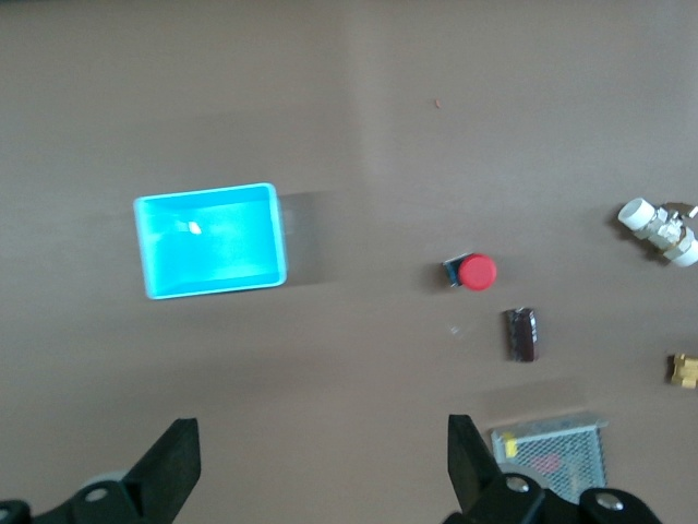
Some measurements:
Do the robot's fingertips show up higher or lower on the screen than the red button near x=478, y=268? Lower.
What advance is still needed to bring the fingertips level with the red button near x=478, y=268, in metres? 0.278 m.
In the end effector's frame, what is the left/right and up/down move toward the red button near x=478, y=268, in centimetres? 14.0 cm right; 3.7 cm up.
